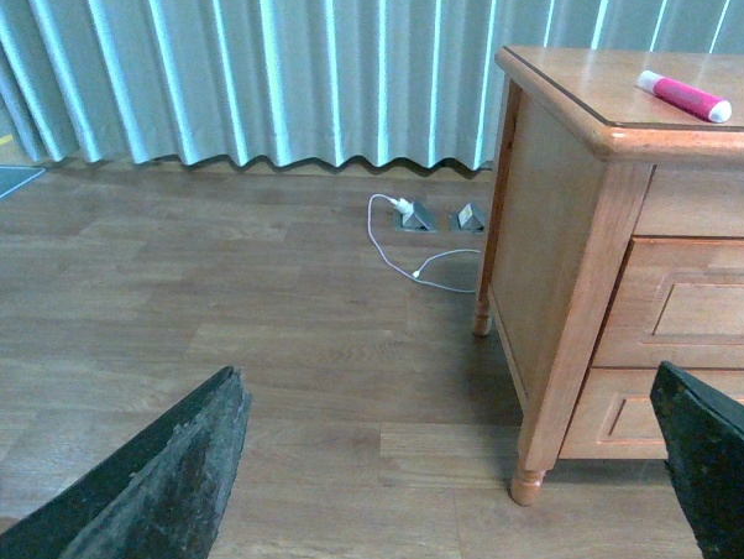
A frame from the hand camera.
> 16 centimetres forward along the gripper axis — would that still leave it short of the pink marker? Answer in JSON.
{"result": true}
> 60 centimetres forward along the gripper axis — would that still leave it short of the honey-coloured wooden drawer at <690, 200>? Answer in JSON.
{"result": false}
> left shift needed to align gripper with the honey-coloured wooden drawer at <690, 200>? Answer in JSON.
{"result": false}
